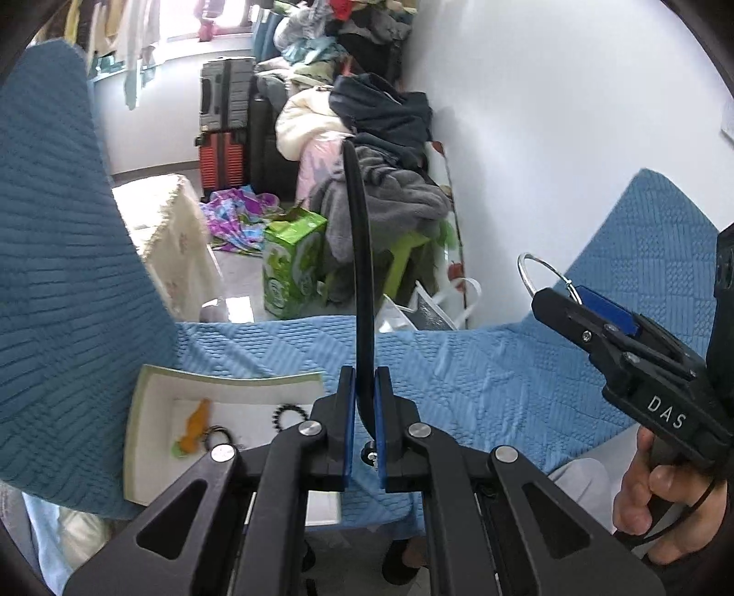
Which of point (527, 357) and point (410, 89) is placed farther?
point (410, 89)

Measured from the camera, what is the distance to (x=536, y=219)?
0.601 meters

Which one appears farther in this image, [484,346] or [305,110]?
[305,110]

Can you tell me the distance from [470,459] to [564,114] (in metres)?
0.764

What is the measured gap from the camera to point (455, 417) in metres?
0.426

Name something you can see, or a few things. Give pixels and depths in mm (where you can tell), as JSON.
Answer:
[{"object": "blue quilted cover", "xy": [459, 376], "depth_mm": 488}, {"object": "thin black curved band", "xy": [360, 252]}, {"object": "white tray", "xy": [152, 413], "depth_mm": 271}, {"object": "bangle", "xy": [521, 270]}, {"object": "green carton", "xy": [294, 261], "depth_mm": 794}]

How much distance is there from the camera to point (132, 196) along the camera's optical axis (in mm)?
437

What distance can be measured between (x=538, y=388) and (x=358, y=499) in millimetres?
440

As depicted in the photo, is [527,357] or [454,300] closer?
[527,357]

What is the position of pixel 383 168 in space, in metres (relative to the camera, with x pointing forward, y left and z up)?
(0.677, -0.053, 0.347)

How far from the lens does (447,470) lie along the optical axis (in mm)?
61

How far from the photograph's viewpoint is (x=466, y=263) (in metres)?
0.892

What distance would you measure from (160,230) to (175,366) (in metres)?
0.273

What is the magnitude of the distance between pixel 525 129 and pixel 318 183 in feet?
2.176

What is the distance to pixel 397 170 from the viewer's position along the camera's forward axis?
28.26 inches

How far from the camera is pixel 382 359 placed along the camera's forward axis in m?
0.473

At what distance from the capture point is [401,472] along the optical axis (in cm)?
6.6

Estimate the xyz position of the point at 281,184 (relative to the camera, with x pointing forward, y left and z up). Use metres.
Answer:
(1.323, 0.417, 0.606)
